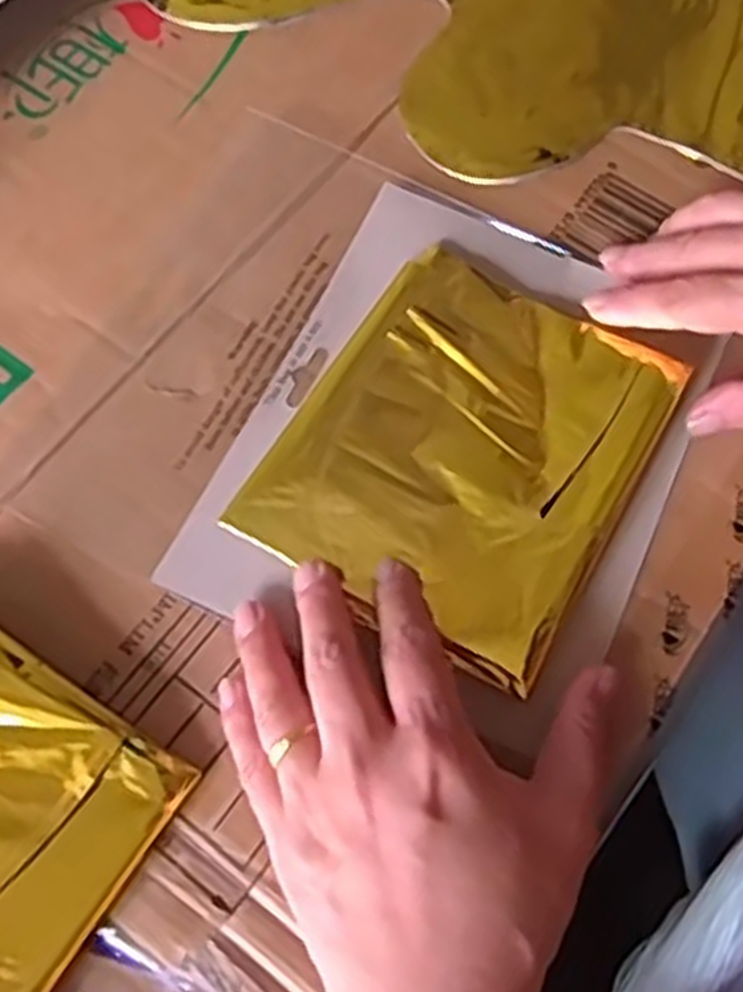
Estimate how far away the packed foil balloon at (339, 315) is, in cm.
39.8
